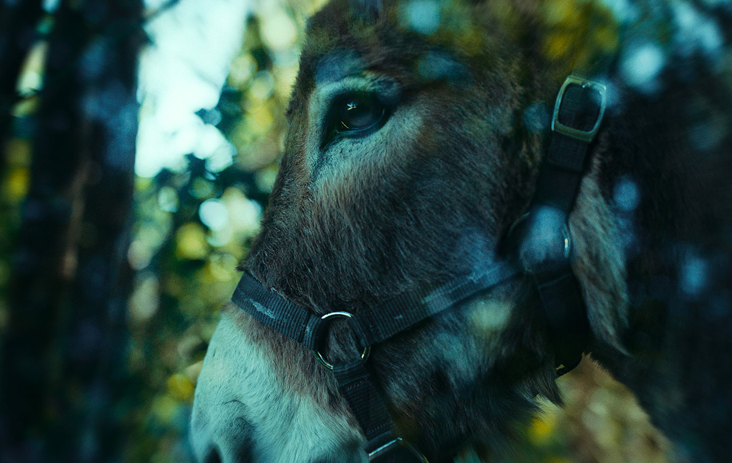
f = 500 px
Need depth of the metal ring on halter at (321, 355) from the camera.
roughly 38.7 centimeters

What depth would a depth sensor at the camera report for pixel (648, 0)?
roughly 34.0 centimeters

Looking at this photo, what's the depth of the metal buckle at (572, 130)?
roughly 34.1 centimeters

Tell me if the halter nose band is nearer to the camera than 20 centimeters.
no

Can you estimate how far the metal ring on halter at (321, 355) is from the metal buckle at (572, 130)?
roughly 24.5 centimeters

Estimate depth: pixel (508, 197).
roughly 36.8 centimeters

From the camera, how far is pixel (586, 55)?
roughly 35.2 centimeters

